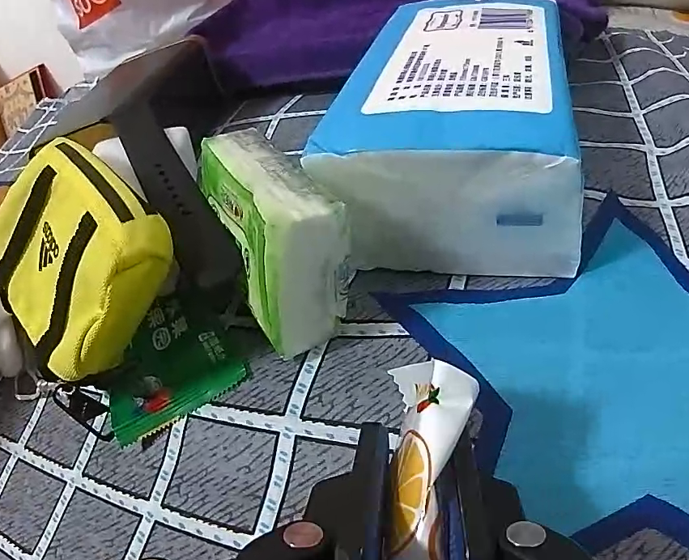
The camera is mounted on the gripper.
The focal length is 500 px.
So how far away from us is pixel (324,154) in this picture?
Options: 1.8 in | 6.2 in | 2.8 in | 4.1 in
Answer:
6.2 in
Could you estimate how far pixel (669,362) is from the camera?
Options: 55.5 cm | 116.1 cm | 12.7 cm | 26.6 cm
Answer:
12.7 cm
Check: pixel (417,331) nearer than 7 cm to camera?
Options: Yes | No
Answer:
No
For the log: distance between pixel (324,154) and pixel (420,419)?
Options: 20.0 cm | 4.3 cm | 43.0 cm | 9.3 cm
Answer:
9.3 cm
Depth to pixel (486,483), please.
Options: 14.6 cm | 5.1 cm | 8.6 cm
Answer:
8.6 cm
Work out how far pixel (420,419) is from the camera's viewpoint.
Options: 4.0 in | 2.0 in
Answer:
4.0 in
